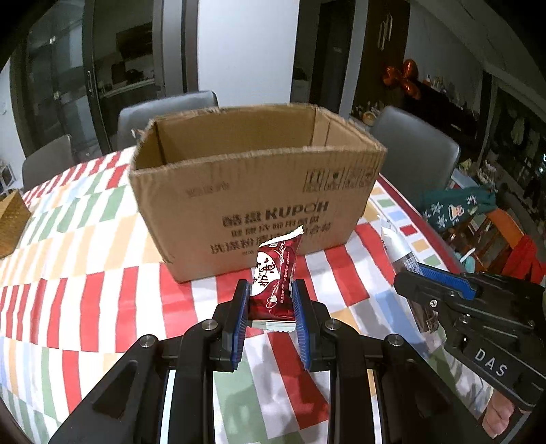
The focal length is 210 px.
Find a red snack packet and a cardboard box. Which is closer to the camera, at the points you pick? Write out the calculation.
Red snack packet: at (270, 301), depth ≈ 10.7 cm
Cardboard box: at (220, 181), depth ≈ 14.4 cm
Compare the depths: 10.7 < 14.4
Answer: red snack packet
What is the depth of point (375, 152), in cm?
16.4
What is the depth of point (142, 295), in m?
0.209
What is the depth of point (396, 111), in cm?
59.4
